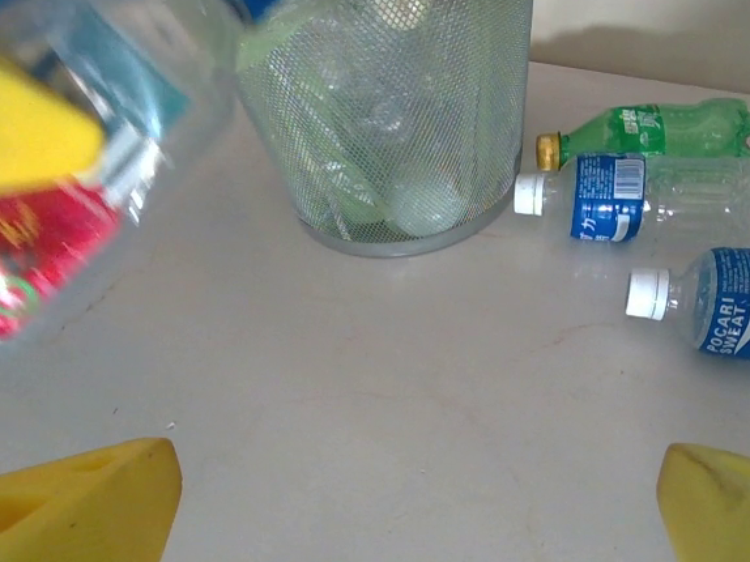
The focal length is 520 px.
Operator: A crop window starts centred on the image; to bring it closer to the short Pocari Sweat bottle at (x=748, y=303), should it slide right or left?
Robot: right
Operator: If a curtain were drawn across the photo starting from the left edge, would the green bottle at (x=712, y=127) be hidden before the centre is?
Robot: no
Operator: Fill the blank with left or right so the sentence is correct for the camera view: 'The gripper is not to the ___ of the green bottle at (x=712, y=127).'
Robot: right
